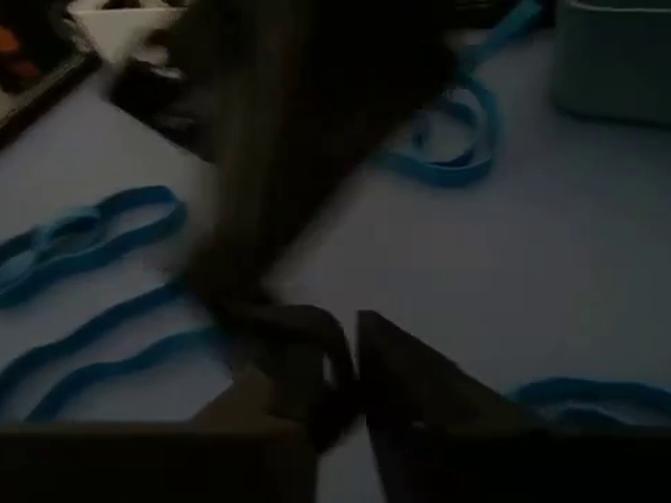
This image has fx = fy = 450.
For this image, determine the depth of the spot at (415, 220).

about 28.9 cm

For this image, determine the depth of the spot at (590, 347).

about 22.1 cm

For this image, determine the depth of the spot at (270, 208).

about 9.8 cm

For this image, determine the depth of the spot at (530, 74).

about 37.6 cm

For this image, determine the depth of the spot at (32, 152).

about 41.6 cm

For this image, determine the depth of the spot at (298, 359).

about 7.8 cm

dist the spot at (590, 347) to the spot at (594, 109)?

about 18.0 cm

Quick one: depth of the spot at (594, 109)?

about 31.8 cm

